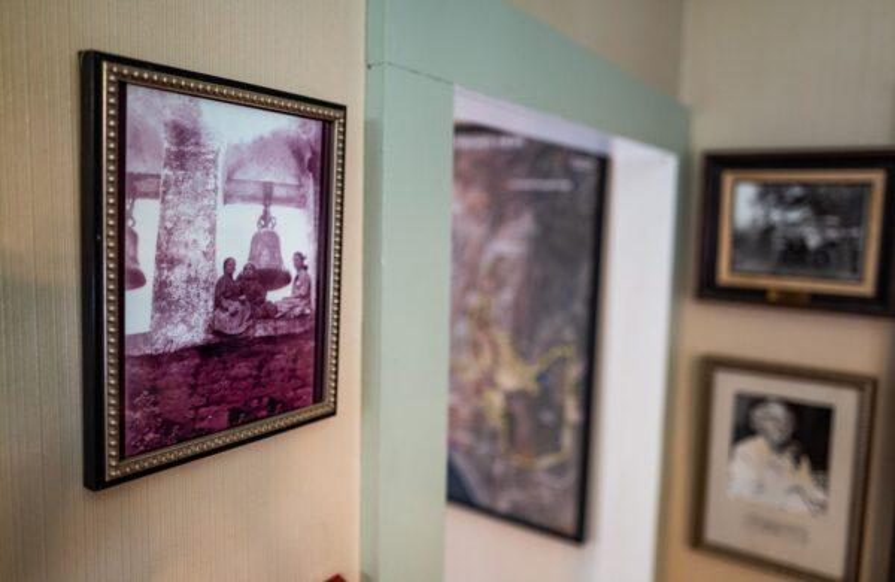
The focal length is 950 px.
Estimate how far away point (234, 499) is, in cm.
82.8
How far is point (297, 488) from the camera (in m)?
0.894
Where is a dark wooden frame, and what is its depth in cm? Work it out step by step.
Pixel: (112, 239)
Edges: (163, 469), (193, 72)
Apparent span = √((193 − 163)² + (469 − 72)²) = 398 px
True span ≈ 29.5 cm
Depth = focal length × true span ÷ apparent span = 950 × 29.5 ÷ 398 = 70.4 cm
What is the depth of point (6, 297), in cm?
65.9
